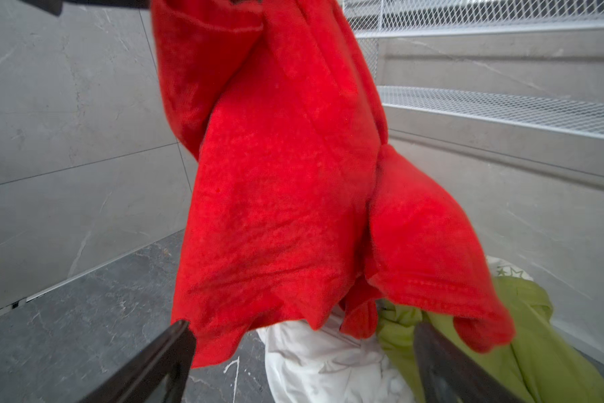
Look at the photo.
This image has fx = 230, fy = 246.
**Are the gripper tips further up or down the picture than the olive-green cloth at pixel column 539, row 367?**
up

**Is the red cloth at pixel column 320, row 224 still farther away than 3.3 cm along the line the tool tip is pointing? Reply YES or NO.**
YES

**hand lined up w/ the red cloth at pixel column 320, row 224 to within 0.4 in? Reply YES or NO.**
NO

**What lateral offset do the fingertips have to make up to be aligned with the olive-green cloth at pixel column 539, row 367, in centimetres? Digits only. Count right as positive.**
26.3

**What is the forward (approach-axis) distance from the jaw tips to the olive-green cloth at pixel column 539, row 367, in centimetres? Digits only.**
8.0

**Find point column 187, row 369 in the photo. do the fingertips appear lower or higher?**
higher

